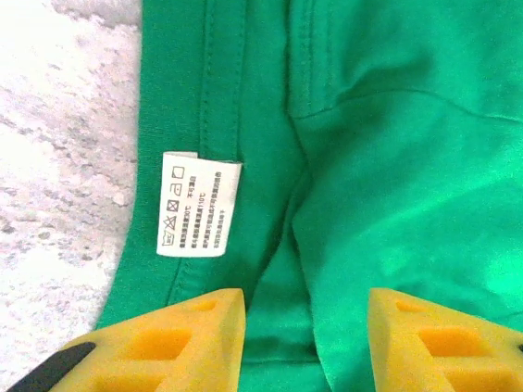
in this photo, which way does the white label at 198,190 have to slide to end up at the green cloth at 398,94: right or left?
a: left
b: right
b: right
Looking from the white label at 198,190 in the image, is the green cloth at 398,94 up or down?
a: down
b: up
b: up
